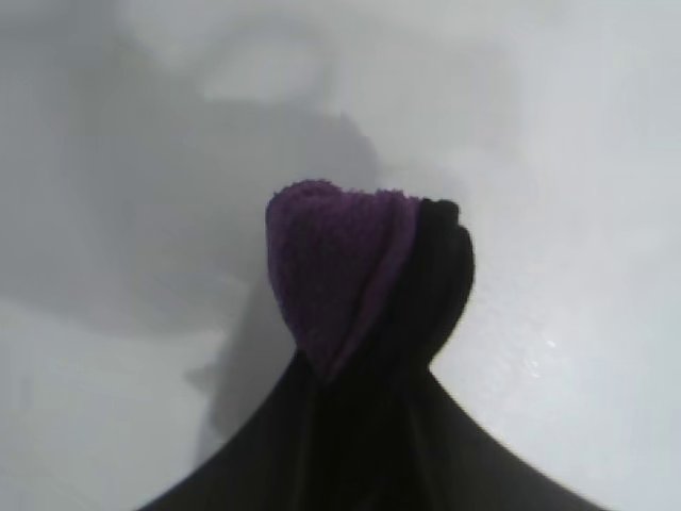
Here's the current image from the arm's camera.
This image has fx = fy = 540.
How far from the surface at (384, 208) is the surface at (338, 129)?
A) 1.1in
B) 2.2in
B

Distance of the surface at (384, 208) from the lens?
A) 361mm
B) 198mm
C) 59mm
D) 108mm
D

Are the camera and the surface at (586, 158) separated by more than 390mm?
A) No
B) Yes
A

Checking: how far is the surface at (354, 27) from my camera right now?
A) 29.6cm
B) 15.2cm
B

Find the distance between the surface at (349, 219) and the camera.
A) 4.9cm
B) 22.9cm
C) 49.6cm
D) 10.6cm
D

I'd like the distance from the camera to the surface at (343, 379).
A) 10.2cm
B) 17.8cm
A

